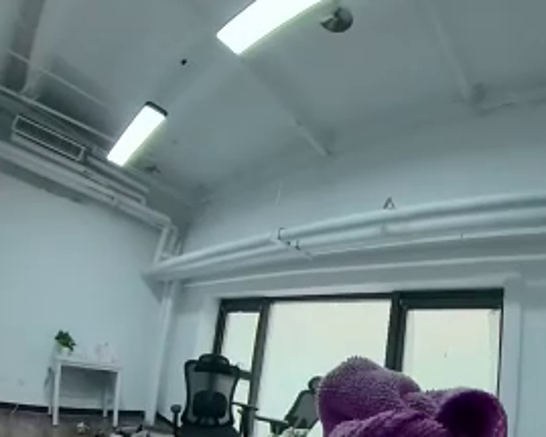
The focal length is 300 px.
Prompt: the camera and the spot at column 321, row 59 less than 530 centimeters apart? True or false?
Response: True

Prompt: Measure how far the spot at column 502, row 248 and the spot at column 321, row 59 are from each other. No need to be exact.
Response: Roughly 196 centimeters

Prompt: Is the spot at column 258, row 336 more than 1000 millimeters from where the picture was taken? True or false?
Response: True

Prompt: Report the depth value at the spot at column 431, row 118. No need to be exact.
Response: Roughly 234 centimeters

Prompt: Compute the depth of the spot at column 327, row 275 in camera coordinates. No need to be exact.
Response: Roughly 257 centimeters

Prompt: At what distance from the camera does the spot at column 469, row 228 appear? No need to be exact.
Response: Roughly 151 centimeters

